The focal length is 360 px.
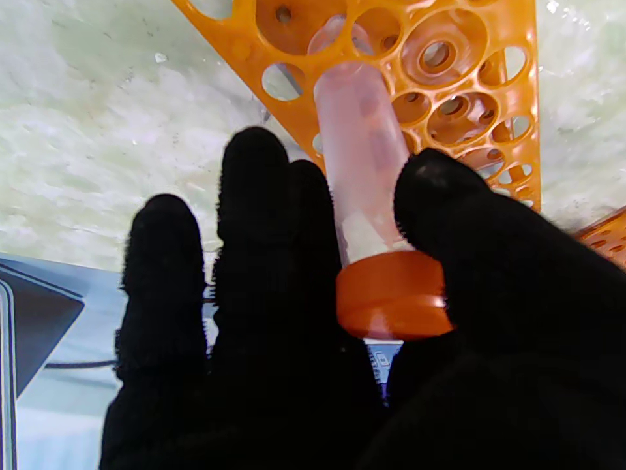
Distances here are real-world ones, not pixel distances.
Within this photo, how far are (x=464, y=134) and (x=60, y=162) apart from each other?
0.244m

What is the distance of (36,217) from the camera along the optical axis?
0.283m

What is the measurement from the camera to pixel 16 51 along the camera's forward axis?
0.174 meters

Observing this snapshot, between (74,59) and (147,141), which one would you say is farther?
(147,141)

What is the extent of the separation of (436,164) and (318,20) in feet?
0.273

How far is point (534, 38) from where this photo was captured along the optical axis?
12.2 centimetres

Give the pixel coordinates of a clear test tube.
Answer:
[362,177]

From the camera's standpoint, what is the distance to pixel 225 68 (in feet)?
0.608

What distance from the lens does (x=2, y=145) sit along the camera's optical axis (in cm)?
22.1

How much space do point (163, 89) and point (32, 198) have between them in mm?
151

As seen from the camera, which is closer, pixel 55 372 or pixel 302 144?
pixel 302 144

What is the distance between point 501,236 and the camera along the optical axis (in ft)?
0.199

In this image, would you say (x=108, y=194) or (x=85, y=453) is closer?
(x=108, y=194)

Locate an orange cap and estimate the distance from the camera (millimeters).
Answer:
(392, 303), 83 millimeters

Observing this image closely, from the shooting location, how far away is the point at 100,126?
0.699ft

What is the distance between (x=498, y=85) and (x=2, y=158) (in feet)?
0.937

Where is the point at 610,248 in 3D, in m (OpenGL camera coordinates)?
(0.330, -0.015, -0.379)

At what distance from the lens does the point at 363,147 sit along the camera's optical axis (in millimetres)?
114

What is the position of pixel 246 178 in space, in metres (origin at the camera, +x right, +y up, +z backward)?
(-0.017, 0.015, -0.093)
